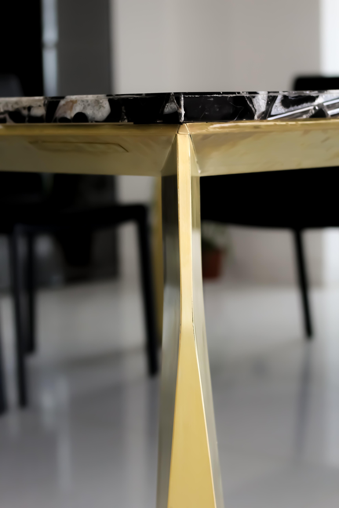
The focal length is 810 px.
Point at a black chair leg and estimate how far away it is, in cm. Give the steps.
Pixel: (19, 321)
Opposite edges: (14, 230), (22, 407)
Size in pixels = √((22 − 14)² + (407 − 230)²) = 177 px
True size ≈ 44.9 cm
Distance = focal length × true size ÷ size in pixels = 810 × 44.9 ÷ 177 = 205.5 cm
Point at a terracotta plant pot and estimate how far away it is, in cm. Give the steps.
Pixel: (211, 263)
Opposite edges: (210, 278), (212, 249)
Size in pixels = √((212 − 210)² + (278 − 249)²) = 29 px
True size ≈ 14.0 cm
Distance = focal length × true size ÷ size in pixels = 810 × 14.0 ÷ 29 = 391.0 cm
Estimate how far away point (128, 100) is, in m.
1.251
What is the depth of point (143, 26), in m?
3.933
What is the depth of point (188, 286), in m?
1.249
